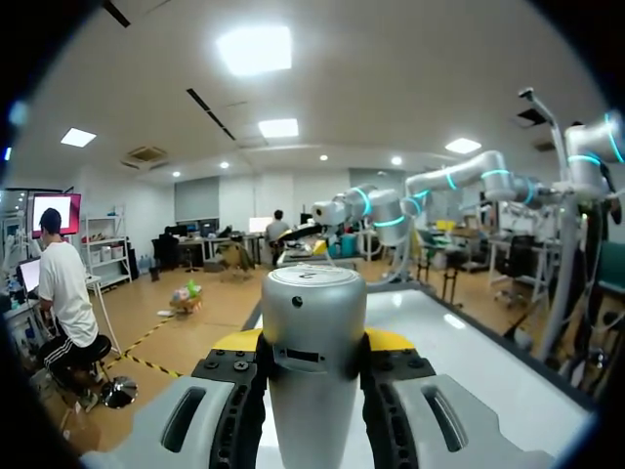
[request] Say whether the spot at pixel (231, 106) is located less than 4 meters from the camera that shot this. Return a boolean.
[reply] true
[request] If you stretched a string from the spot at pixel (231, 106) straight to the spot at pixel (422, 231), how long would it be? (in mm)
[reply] Roughly 2999 millimeters.
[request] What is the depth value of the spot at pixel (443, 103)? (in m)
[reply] About 1.914 meters.
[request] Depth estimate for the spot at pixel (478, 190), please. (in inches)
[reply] The depth is 173.9 inches.
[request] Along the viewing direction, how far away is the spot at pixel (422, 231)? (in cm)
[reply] I'd estimate 247.5 centimeters.
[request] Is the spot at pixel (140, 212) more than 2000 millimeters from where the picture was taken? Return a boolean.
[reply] true
